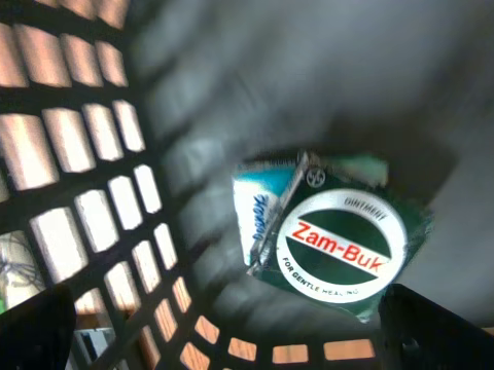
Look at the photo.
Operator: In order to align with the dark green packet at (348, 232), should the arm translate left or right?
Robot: Hmm, right.
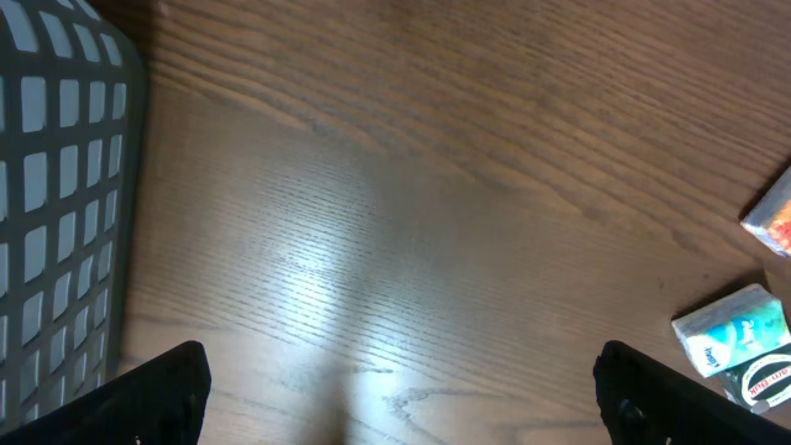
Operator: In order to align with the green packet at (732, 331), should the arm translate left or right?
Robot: Hmm, right.
